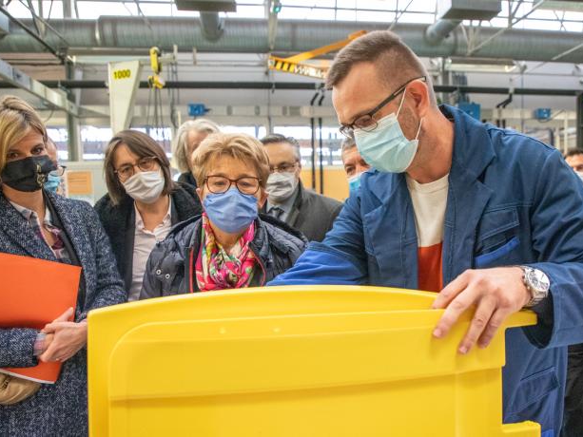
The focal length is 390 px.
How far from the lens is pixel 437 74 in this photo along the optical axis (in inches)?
272

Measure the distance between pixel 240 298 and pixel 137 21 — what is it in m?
5.63

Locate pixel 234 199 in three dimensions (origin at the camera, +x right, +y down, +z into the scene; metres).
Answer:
(-0.19, -0.06, 1.31)

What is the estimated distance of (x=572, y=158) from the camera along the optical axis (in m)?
3.39

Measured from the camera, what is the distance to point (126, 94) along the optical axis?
3.60 m

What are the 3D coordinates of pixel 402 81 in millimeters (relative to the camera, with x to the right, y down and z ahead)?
(274, -339, 974)

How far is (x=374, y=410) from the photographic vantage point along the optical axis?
0.50 metres

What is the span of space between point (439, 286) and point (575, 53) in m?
6.75

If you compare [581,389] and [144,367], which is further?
[581,389]

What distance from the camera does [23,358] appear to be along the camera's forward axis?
1.06 meters

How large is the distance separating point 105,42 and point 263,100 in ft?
9.03

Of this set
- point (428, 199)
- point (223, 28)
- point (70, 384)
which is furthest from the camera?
point (223, 28)

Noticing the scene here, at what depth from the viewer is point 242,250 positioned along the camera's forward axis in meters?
1.32

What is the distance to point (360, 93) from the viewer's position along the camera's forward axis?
3.16 ft

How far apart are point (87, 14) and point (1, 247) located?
21.2ft

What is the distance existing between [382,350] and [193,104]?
21.4 feet

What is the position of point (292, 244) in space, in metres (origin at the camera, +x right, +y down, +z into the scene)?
(0.00, 0.09, 1.38)

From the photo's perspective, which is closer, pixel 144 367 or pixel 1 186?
pixel 144 367

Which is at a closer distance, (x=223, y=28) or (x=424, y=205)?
(x=424, y=205)

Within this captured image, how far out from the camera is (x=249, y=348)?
463mm

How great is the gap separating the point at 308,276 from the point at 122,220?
1084mm

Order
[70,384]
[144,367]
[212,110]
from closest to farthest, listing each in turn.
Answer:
[144,367]
[70,384]
[212,110]

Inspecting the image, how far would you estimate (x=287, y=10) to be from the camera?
6109mm
